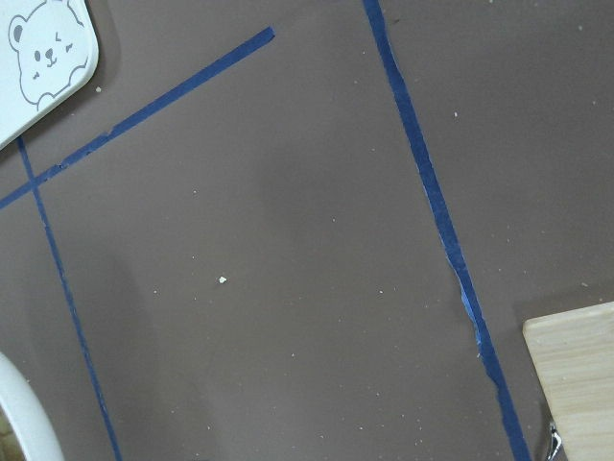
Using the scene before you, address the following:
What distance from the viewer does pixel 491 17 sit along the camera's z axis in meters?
0.260

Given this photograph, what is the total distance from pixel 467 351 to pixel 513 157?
127mm

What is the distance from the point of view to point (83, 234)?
446 mm

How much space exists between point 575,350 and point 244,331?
23.8 cm

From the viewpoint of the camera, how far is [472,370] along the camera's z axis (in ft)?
0.952

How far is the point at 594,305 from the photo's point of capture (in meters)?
0.254

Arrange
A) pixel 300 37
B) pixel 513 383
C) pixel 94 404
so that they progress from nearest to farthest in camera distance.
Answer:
pixel 513 383 → pixel 300 37 → pixel 94 404

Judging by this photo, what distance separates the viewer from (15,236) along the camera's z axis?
1.637 feet

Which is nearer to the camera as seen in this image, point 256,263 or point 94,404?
point 256,263

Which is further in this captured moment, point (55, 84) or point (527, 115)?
point (55, 84)

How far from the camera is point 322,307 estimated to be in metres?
0.334

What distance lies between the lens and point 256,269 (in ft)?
1.170

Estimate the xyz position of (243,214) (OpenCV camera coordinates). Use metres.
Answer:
(-0.052, -0.012, 0.356)

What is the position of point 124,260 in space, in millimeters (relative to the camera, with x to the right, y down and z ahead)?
(-176, 30, 424)

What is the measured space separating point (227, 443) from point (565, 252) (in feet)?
1.028

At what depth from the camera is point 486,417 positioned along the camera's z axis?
0.949ft

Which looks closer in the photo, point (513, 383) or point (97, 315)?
point (513, 383)

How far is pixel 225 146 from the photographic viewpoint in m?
0.355

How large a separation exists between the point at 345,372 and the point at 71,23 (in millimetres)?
397

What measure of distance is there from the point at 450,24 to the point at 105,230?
1.148 feet

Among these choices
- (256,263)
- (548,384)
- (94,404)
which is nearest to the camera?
(548,384)

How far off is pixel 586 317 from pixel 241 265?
24.1cm

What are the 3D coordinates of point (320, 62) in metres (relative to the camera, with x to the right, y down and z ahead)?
(0.009, -0.116, 0.311)
